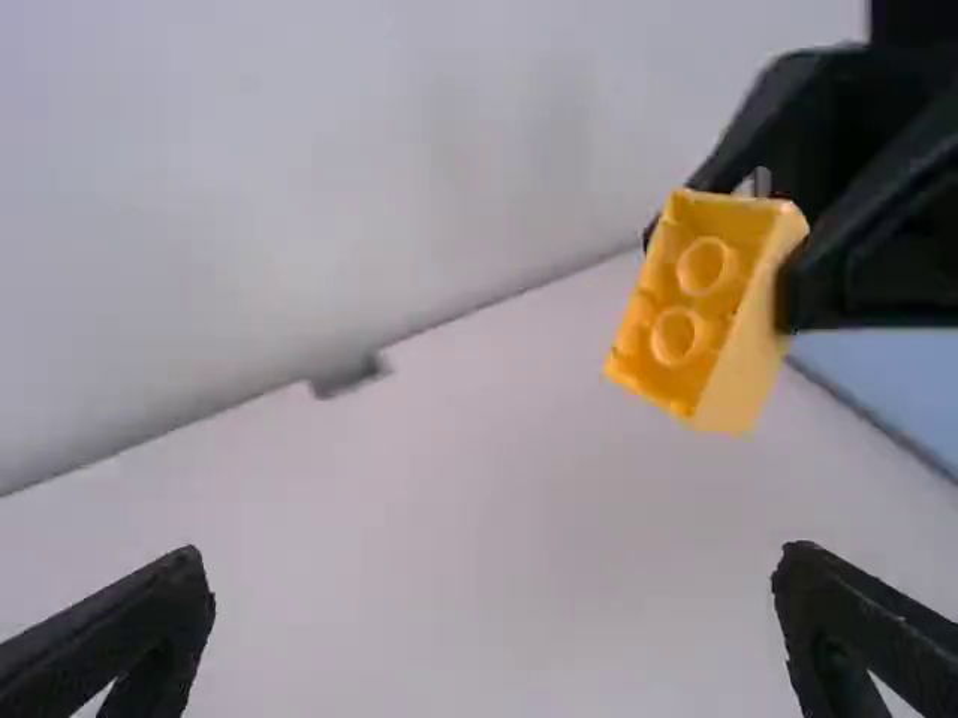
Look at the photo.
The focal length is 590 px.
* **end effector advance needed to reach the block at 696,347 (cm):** 4
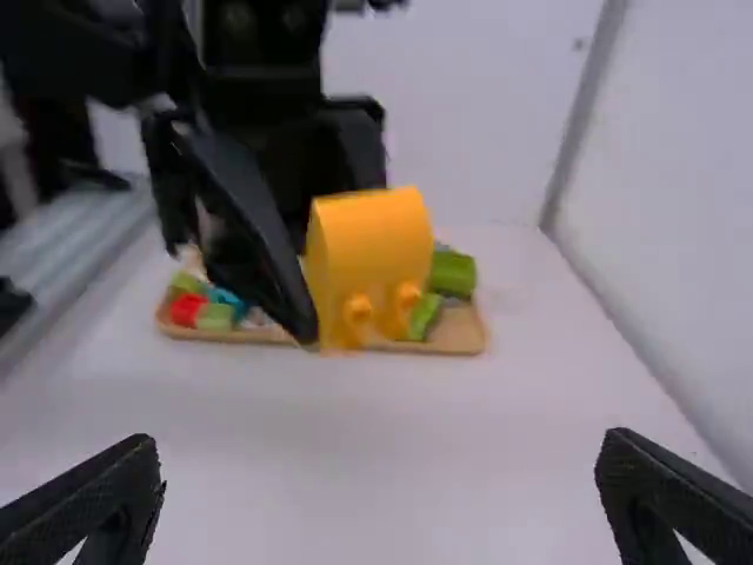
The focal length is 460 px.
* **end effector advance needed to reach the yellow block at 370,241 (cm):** 5
